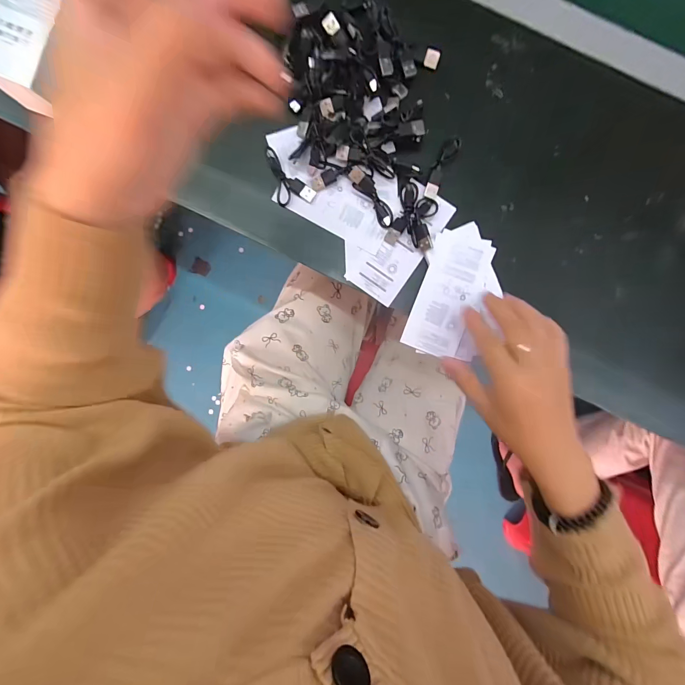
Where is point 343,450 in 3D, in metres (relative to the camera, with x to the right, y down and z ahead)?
(0.001, 0.128, 0.398)

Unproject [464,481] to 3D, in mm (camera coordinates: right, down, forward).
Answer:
(284, 324, 781)

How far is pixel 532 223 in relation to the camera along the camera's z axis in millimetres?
333

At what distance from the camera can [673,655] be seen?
0.267 metres

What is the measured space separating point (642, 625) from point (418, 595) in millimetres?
194

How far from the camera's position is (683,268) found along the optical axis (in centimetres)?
33.7

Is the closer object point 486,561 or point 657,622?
point 657,622

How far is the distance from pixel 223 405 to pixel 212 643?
0.385 meters

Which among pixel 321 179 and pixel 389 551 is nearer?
pixel 389 551

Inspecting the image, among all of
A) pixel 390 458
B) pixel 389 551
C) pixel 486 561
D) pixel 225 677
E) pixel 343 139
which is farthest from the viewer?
pixel 486 561

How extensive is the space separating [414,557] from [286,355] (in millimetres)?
282

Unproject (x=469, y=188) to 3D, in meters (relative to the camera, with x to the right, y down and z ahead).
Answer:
(0.128, -0.155, 0.337)

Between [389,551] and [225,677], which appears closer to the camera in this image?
[225,677]

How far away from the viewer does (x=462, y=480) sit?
78.3 centimetres

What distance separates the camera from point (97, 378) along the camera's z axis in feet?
0.833

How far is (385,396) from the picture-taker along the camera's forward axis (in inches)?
19.44

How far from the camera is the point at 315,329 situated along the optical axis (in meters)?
0.471

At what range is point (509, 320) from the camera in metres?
0.281

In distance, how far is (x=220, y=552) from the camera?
19.4 centimetres

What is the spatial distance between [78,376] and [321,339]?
286 mm

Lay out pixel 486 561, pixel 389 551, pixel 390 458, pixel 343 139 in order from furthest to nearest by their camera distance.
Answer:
1. pixel 486 561
2. pixel 390 458
3. pixel 343 139
4. pixel 389 551

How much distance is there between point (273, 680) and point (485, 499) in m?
0.714

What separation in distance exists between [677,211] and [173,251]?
3.829ft
